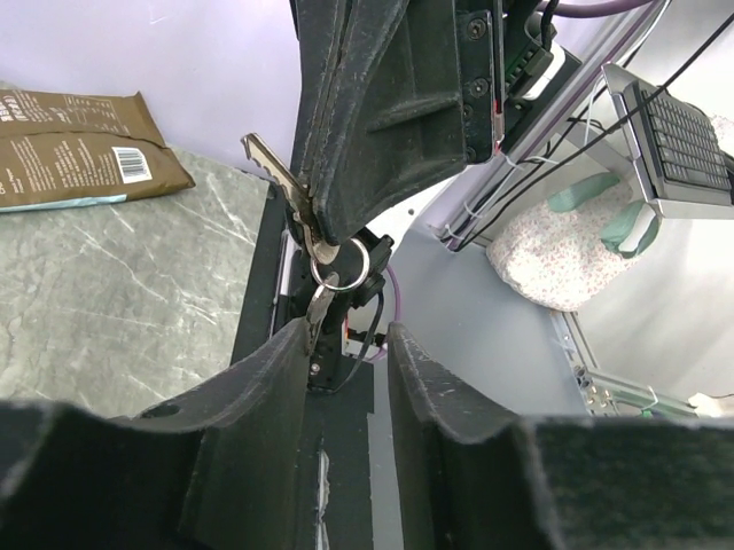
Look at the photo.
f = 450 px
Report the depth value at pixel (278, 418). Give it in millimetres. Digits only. 106
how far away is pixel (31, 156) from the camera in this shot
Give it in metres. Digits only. 0.470
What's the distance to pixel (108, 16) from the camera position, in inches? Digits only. 22.3
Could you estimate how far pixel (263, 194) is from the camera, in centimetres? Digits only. 66.8
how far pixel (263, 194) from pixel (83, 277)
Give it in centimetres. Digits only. 28.5
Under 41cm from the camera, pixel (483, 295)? No
